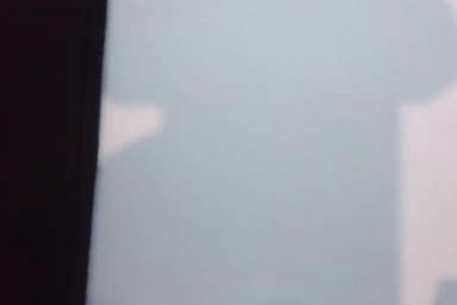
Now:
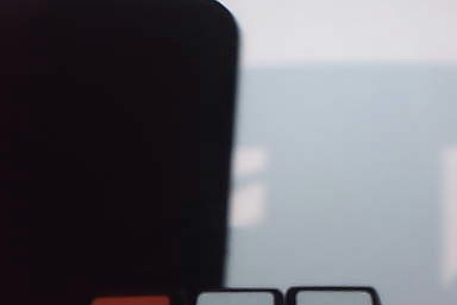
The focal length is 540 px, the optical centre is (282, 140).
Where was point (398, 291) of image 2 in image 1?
[341, 219]
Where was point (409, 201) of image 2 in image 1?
[356, 102]
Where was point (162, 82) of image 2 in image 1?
out of view
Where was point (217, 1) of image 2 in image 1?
out of view
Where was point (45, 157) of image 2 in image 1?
out of view
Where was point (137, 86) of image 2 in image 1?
out of view
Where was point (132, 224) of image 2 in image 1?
out of view
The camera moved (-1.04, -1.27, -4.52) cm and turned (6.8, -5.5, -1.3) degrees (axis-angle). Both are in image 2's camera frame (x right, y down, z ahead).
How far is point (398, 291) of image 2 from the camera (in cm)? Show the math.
Same point in image 1: (341, 219)
Lens distortion: small
Without the rotation = (341, 219) rotated by (-6.8, 5.5, 1.3) degrees = (394, 290)
Shift in x = 394 - 398 = -4 px, too small to triangulate
Depth ≈ 16.5 cm
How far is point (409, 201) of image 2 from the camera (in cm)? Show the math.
Same point in image 1: (356, 102)
Lens distortion: small
Without the rotation = (356, 102) rotated by (-6.8, 5.5, 1.3) degrees = (410, 168)
Shift in y = 168 - 201 = -33 px
Pixels from centre = 168 - 140 = 28 px
Depth = (focal length × move down - pixels from centre × move ahead) / shift = (540 × (-1.27) - 28 × (-4.52)) / (-33) = (-685.8 - (-126.56)) / (-33) = -559.24 / (-33) = 16.9 cm
